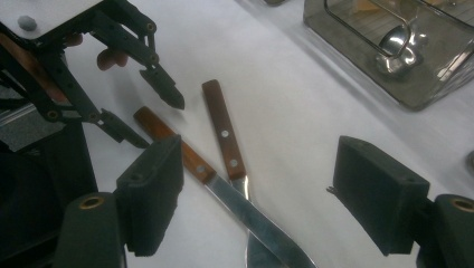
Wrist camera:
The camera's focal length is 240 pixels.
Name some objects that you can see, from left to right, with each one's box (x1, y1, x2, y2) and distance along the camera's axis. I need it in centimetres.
1. wooden handle knife: [134, 107, 216, 184]; 20.9 cm
2. clear plastic container: [304, 0, 474, 111]; 16.1 cm
3. metal ladle: [376, 25, 427, 76]; 16.8 cm

